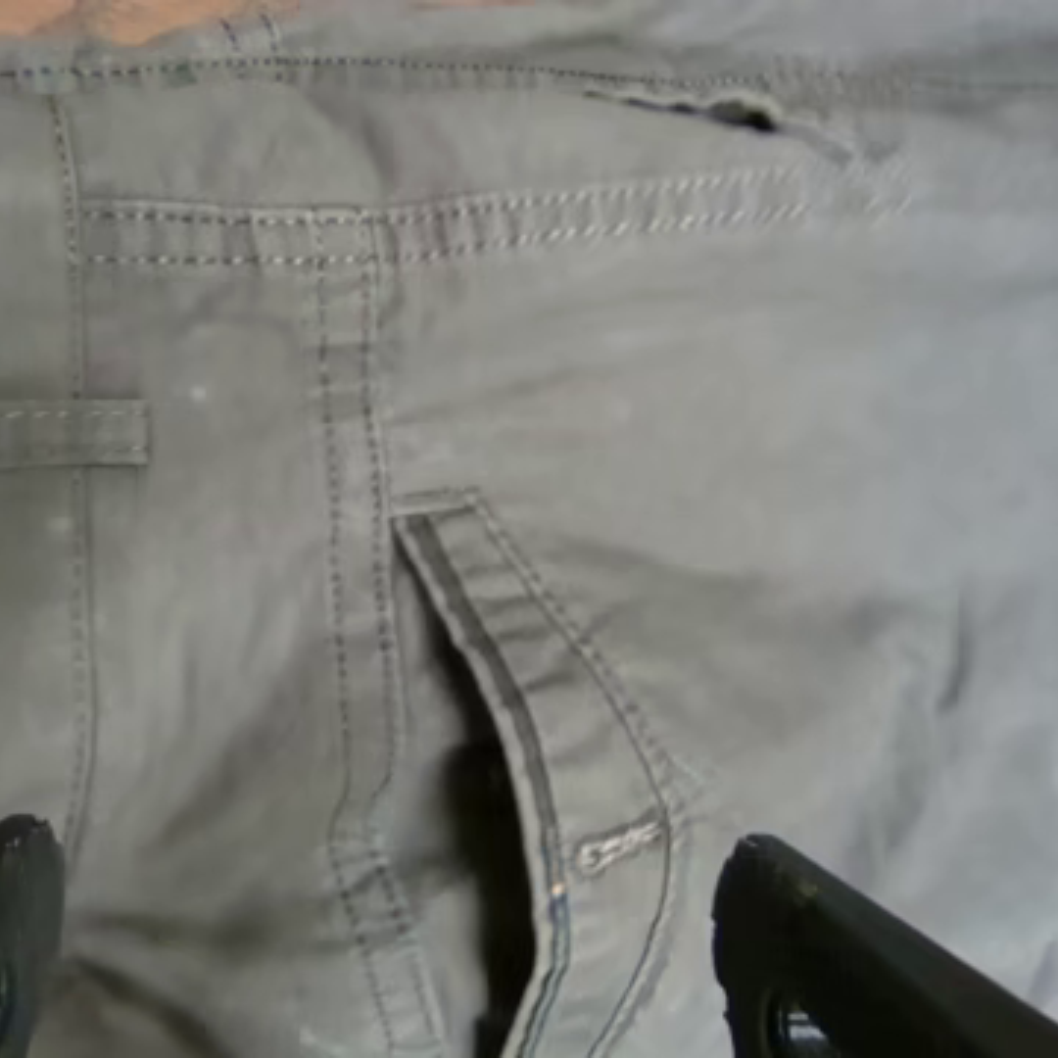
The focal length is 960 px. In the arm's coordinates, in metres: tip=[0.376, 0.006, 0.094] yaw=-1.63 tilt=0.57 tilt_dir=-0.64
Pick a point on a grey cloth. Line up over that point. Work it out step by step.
Grey cloth: at (703, 465)
Going straight down, the gripper lands at: (224, 707)
Gap right in the image ≈ 0.116 m
Gap up in the image ≈ 0.053 m
Image right, in the arm's axes = (cos(yaw), sin(yaw)) = (cos(-1.63), sin(-1.63)) = (-0.059, -0.998)
Image up, in the arm's axes = (-sin(yaw), cos(yaw)) = (0.998, -0.059)
Move = gap right × image right + gap up × image up = 0.116 × (-0.059, -0.998) + 0.053 × (0.998, -0.059) = (0.046, -0.119) m
New position = tip + move = (0.376, 0.006) + (0.046, -0.119) = (0.422, -0.113) m
Distance to move = √(0.046² + (-0.119)²) = 0.128 m
Lined up already (within 0.02 m)? 0.128 ≥ 0.02, so no
